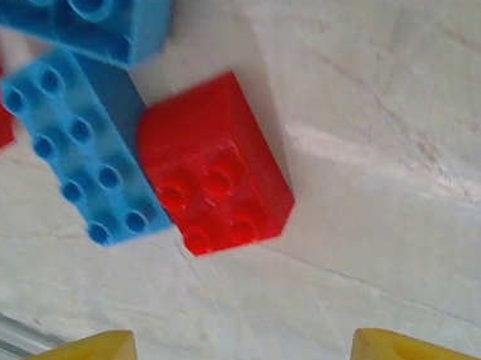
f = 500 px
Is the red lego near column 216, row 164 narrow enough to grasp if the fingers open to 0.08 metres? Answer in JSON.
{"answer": true}
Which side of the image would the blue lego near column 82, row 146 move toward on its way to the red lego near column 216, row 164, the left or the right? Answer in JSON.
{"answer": "right"}
